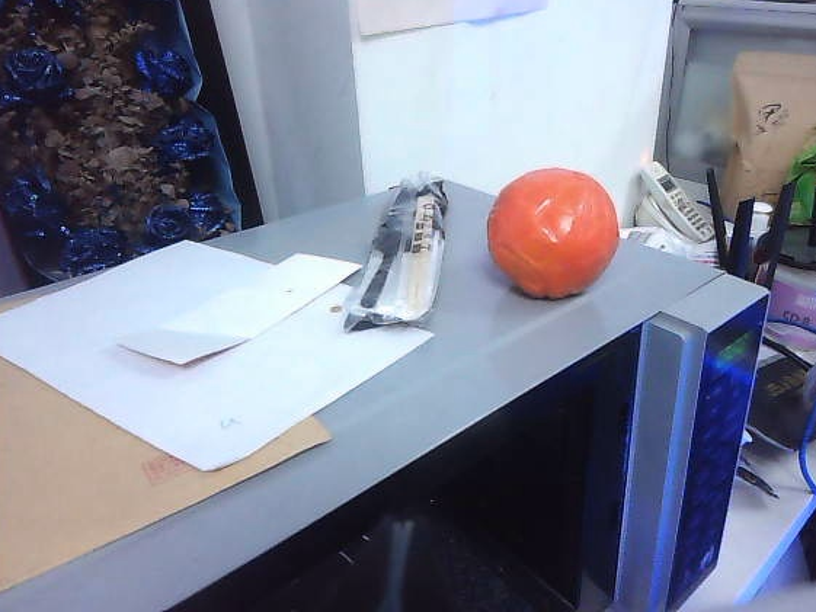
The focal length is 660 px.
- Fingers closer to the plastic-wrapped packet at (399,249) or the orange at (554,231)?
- the orange
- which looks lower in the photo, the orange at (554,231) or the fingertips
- the fingertips
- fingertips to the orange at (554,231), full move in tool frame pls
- right by 0.054m, down by 0.076m, forward by 0.252m
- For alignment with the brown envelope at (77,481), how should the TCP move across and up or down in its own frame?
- left by 0.141m, down by 0.118m
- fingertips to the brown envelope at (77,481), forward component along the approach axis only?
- 0.117m
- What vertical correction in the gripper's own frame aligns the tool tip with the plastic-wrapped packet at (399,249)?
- down by 0.120m
